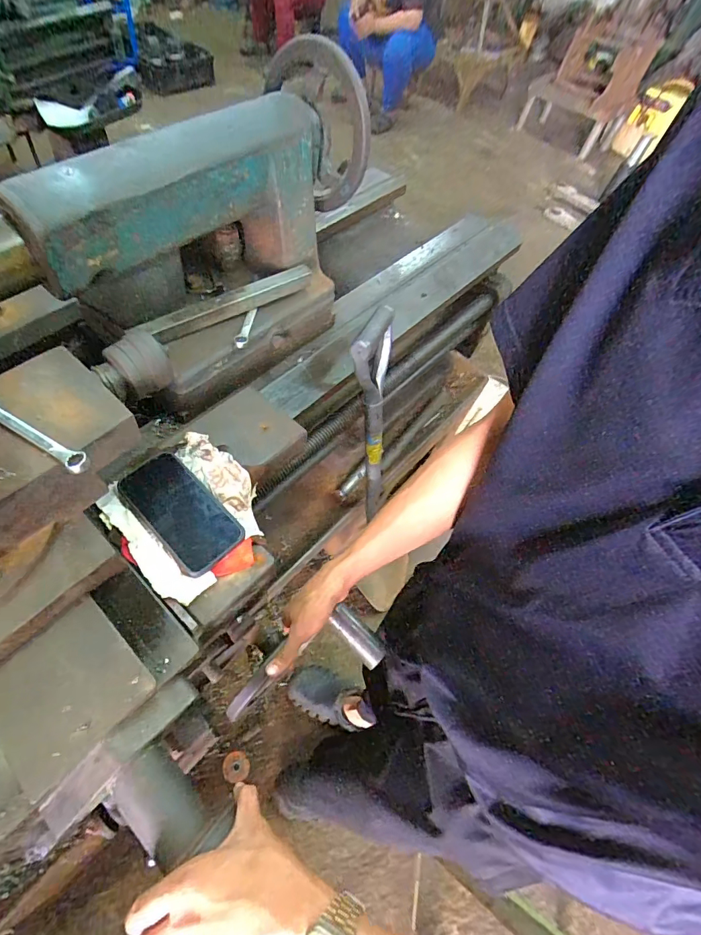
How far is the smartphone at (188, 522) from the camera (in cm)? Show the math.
Edges: (138, 467), (222, 559)
Actual size parallel to the image plane ≈ 15.1 cm
Apparent size = √((222 − 138)² + (559 − 467)²) = 125 px
Focal length ≈ 440 px
Distance from the camera = focal length × actual size / apparent size = 440 × 15.1 / 125 = 53.2 cm
